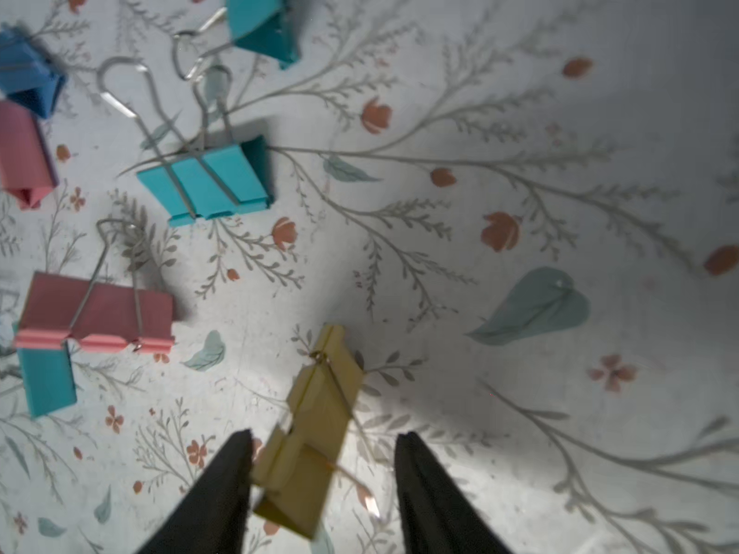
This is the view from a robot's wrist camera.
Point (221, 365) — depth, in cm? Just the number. 13.5
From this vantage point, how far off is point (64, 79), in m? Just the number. 0.144
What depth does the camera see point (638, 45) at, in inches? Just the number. 3.7
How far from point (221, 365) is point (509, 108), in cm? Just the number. 14.4
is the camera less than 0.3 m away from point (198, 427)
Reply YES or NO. YES
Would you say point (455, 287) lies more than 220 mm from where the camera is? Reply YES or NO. NO
